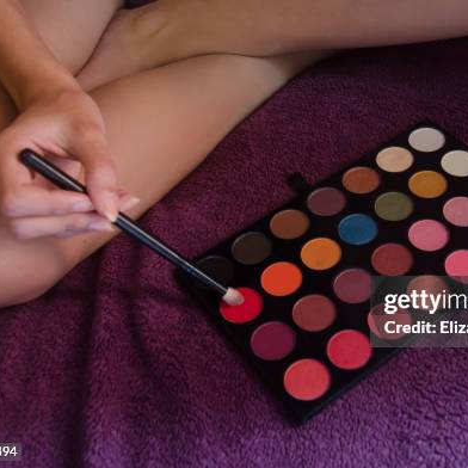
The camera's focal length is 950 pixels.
How much farther point (180,184) is than the red eyeshadow @ (307,380) from the camera: 4.4 inches.
Point (78,316) has a depth from the camera of 24.2 inches.
Between the makeup brush and the eyeshadow palette, the one that comes first in depth is the makeup brush.
In this image, the depth of point (221,41) is roughly 27.9 inches.
